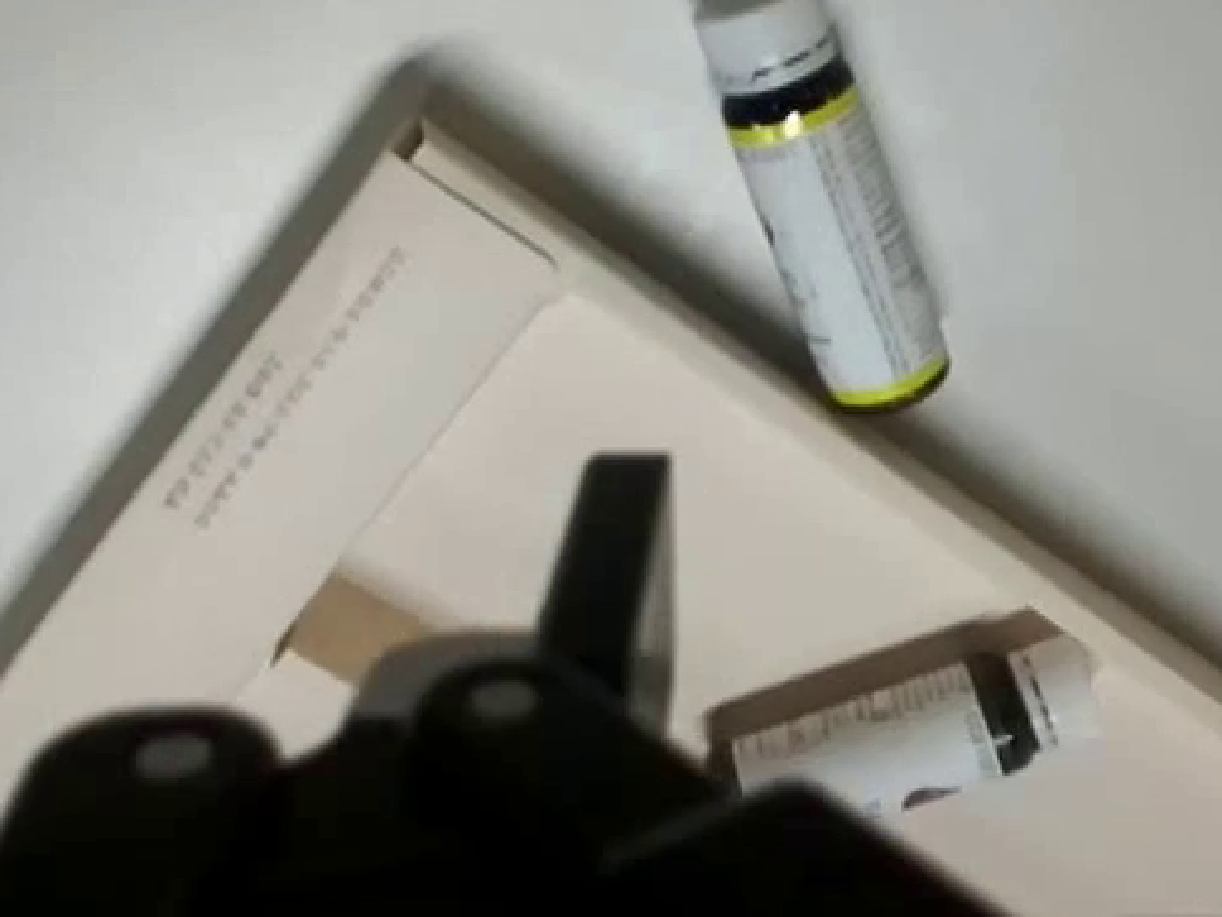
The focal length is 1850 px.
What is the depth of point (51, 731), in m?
0.343
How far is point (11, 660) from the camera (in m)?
0.358
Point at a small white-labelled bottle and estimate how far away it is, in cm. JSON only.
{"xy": [940, 733], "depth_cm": 36.8}
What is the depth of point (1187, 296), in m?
0.363
